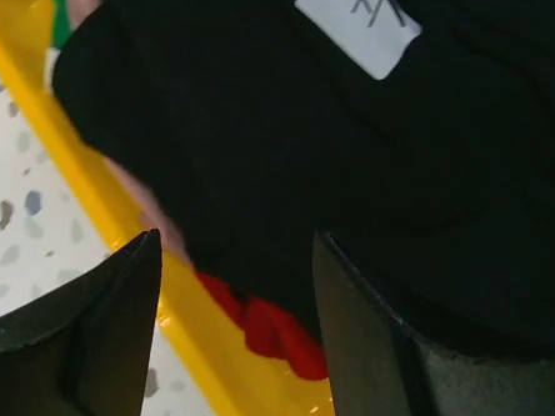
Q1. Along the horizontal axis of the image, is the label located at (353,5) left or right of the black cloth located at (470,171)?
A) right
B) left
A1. B

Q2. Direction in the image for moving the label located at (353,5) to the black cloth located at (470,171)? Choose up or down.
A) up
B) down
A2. B

